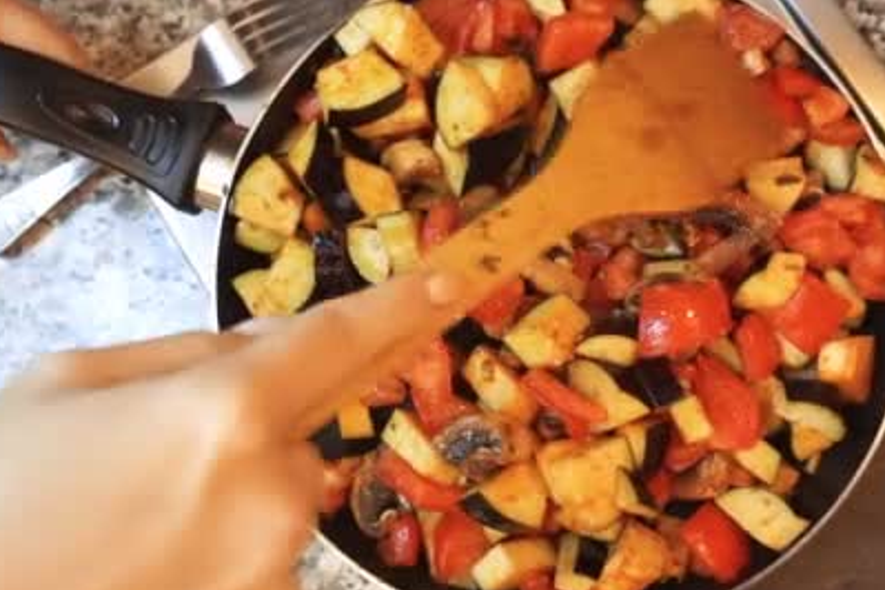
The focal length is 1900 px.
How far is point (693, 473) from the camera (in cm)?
77.3
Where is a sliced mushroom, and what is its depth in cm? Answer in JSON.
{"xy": [371, 500], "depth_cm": 76.3}
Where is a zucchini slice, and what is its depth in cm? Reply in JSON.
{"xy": [402, 36], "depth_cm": 76.4}
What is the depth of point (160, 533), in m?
0.533
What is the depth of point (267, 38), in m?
0.838
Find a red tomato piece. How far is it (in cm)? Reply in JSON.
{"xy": [435, 389], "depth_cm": 75.3}
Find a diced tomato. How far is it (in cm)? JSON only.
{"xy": [728, 404], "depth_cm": 76.0}
